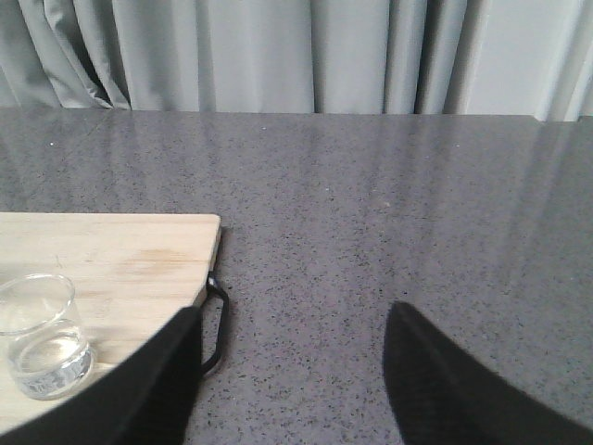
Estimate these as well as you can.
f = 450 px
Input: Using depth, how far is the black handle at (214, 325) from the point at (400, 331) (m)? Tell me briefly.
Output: Around 0.268 metres, point to point.
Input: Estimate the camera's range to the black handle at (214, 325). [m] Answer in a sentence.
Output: It's roughly 0.348 metres from the lens.
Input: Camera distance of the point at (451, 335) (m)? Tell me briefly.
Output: Roughly 0.344 metres.
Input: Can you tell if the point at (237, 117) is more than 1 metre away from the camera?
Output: No.
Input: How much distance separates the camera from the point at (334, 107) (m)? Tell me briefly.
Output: About 0.740 metres from the camera.
